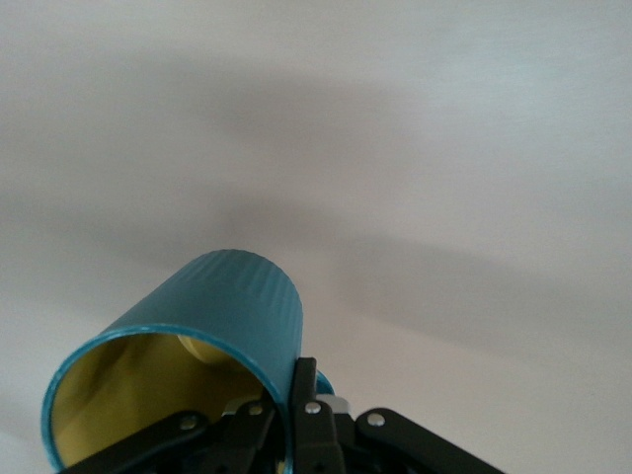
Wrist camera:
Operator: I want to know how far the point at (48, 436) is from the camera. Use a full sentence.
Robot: In camera coordinates, the point at (48, 436) has a depth of 128 mm.
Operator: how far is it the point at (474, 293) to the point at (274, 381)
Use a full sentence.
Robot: The distance of the point at (474, 293) from the point at (274, 381) is about 251 mm.
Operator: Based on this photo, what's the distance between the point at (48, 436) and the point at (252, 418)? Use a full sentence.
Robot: As the crow flies, the point at (48, 436) to the point at (252, 418) is 74 mm.
